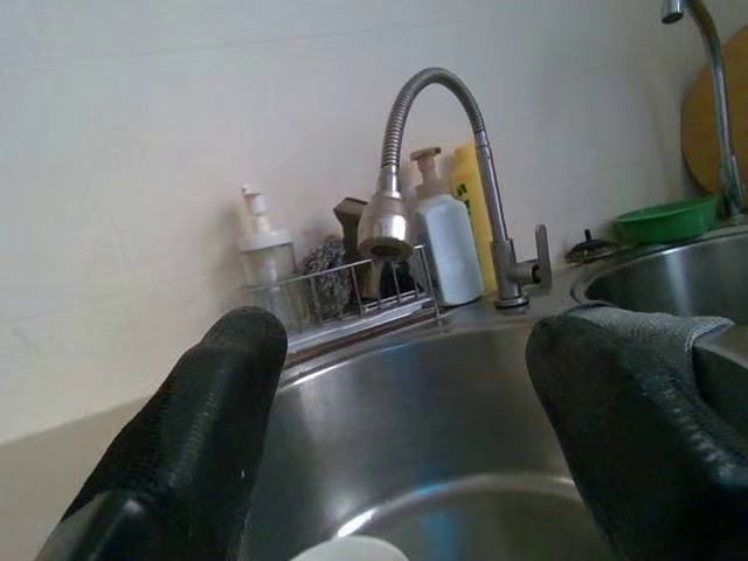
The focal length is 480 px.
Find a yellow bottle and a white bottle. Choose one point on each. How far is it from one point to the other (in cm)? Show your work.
Yellow bottle: at (465, 175), depth ≈ 60.3 cm
White bottle: at (442, 219), depth ≈ 56.3 cm
Difference in the image plane ≈ 7.0 cm
Depth difference = 60.3 - 56.3 = 4.0 cm
Distance = √(difference in the image plane² + depth difference²) = √(7.0² + 4.0²) = 8.1 cm
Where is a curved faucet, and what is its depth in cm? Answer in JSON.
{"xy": [386, 227], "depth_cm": 32.2}
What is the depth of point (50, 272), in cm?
46.6
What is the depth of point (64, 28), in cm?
46.1
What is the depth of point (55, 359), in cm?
47.3
